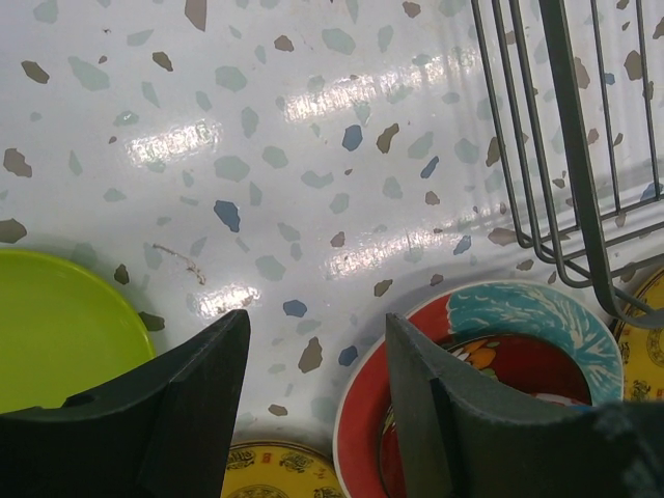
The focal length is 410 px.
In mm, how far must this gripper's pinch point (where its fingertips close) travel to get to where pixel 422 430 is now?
68

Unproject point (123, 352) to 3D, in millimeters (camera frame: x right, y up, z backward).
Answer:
(-131, -61, -244)

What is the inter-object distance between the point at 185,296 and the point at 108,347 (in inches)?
2.14

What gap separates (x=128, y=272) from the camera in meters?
0.243

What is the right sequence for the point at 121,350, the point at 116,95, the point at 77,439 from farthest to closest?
1. the point at 121,350
2. the point at 116,95
3. the point at 77,439

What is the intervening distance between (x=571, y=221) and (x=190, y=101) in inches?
10.38

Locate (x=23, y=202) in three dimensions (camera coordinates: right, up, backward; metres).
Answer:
(-0.178, 0.028, -0.226)

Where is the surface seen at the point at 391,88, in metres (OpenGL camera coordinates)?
(0.032, 0.099, -0.245)

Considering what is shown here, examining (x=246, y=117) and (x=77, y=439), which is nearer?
(x=77, y=439)

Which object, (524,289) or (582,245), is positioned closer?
(524,289)

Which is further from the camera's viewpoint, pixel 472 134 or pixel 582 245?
pixel 582 245

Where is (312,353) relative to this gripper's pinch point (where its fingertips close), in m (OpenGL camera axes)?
(-0.009, -0.044, -0.127)

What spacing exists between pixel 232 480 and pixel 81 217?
0.662 ft

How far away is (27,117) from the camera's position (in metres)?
0.217

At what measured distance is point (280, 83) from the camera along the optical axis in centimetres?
23.4

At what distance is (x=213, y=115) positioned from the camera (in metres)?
0.232

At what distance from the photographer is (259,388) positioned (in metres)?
0.274

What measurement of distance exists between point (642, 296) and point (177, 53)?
35.7cm

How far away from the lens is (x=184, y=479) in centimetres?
8.5

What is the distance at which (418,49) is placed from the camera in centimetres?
24.2

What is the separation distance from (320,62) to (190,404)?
0.207 m

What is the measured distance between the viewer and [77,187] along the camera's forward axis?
0.229 meters

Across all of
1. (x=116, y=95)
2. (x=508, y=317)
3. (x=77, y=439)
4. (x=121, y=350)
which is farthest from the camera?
(x=508, y=317)

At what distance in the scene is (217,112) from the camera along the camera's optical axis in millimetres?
232

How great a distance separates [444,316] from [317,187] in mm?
117

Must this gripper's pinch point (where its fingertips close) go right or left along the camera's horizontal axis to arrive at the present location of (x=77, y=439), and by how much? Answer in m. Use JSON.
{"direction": "left", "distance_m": 0.024}

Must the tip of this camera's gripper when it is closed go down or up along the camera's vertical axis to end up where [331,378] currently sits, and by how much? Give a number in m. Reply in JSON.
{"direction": "down", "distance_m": 0.063}
